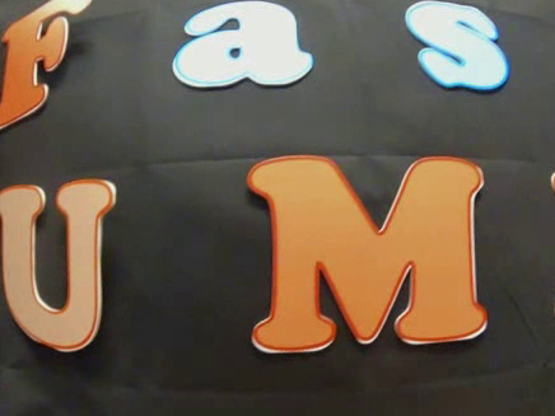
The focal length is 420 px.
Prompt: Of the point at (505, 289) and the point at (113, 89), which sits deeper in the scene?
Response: the point at (113, 89)

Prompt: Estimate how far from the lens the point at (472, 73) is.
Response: 0.672 m

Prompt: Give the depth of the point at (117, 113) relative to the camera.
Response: 0.688 m

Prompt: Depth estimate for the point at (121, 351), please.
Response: 0.628 m

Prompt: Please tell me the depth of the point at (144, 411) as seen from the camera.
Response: 0.620 m

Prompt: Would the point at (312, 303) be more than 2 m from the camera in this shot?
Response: nope

